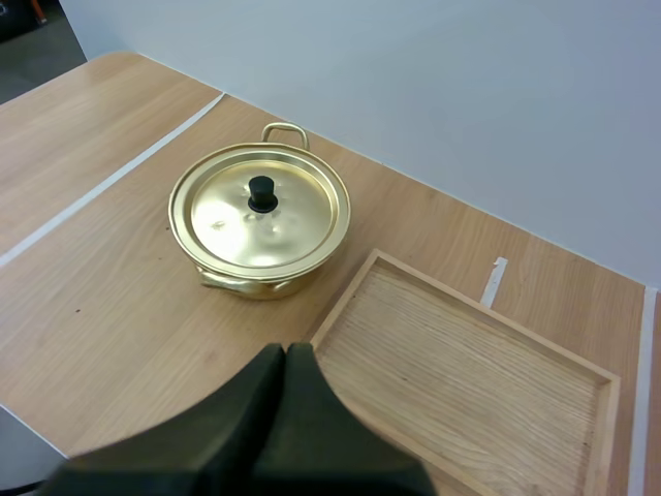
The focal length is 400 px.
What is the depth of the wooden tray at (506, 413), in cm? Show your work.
True size ≈ 26.0 cm
Edges: (323, 325), (607, 476)
Size in the image = sqrt((607 - 323)^2 + (476 - 325)^2) = 322 px
Depth = focal length * true size / size in the image = 400 * 26.0 / 322 = 32.3 cm
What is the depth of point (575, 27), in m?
0.325
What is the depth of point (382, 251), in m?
0.456
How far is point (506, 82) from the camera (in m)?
0.384
